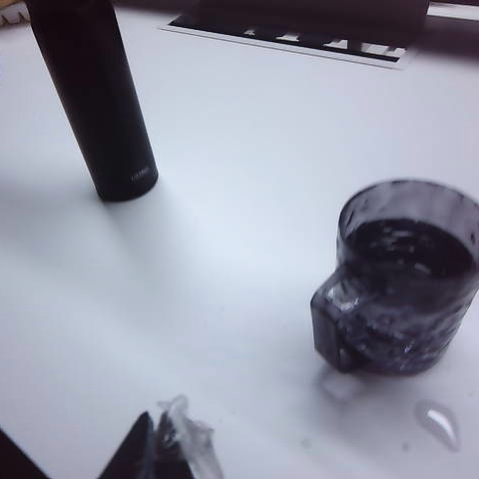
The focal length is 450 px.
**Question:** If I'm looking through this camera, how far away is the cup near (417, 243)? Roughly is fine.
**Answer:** 28 centimeters.

